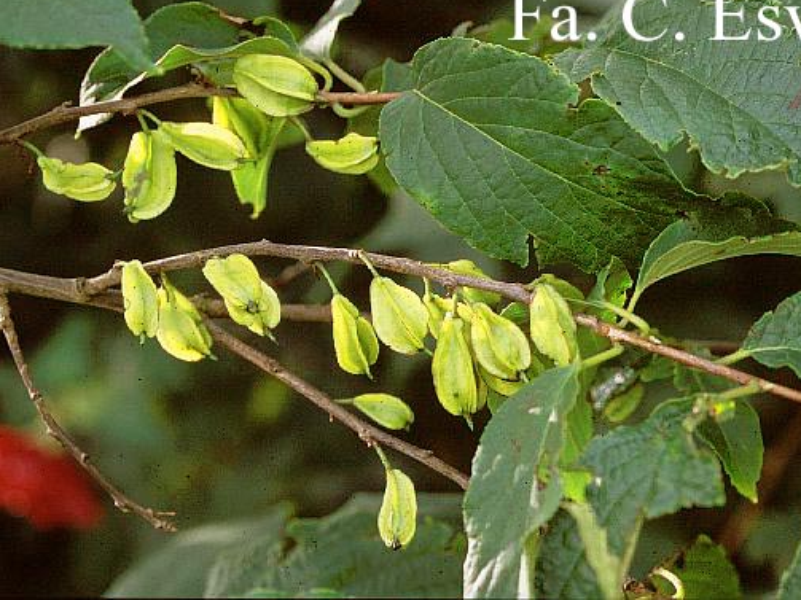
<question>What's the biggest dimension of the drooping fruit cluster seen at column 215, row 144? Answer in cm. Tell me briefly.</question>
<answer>close to 10.1 centimeters</answer>
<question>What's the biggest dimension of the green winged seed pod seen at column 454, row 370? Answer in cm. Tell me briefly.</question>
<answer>close to 2.9 centimeters</answer>
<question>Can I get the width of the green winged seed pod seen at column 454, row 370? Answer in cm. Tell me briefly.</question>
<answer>Roughly 1.2 centimeters.</answer>
